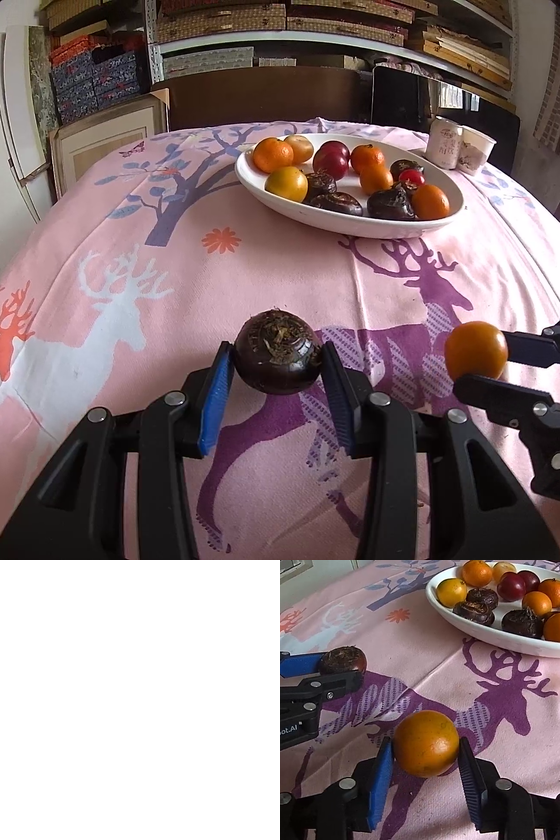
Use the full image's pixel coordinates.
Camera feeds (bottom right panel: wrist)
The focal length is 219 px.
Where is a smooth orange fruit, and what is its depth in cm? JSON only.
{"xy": [425, 743], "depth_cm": 10.5}
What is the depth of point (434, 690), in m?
0.18
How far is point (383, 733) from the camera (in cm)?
16.0
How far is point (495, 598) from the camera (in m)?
0.24
